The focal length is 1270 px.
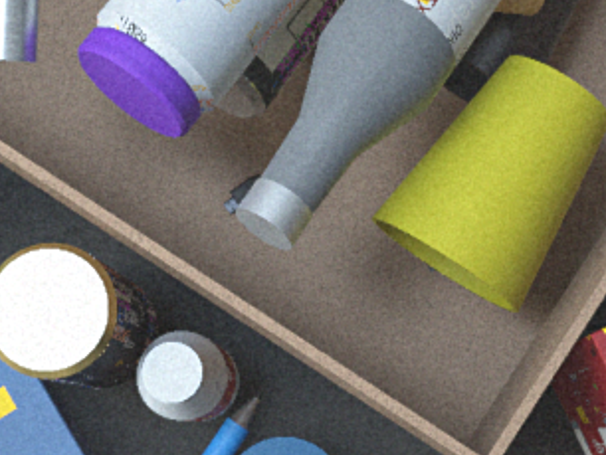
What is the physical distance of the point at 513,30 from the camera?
66.7 cm

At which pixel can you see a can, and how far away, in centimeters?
[68, 317], 60.1 centimeters

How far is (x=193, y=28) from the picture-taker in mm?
567

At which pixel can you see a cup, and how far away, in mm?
[500, 181], 600 mm

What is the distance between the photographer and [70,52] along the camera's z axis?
748mm

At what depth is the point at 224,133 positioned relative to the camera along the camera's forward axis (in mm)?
734

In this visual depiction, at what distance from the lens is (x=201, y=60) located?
1.869 feet

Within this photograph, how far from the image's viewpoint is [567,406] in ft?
2.242
